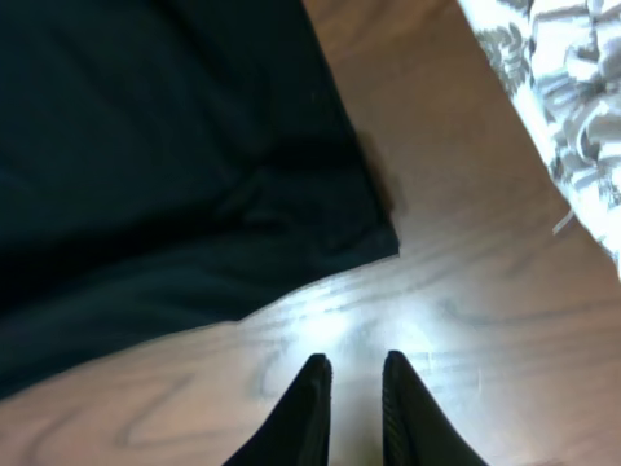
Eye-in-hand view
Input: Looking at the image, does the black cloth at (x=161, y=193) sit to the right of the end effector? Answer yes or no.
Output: no
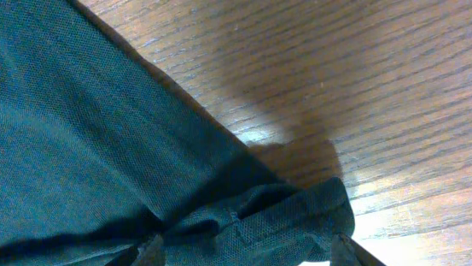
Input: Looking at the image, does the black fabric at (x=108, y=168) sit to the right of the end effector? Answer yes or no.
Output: no
